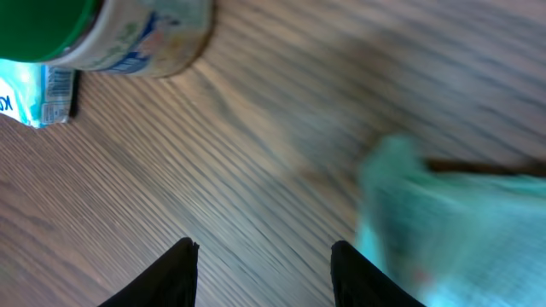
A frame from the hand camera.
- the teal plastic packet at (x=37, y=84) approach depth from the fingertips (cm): 7.5
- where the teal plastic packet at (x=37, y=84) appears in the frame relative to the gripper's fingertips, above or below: above
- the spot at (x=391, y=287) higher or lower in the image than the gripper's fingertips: lower
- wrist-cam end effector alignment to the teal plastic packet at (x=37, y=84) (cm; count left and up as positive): [12.4, 4.3]
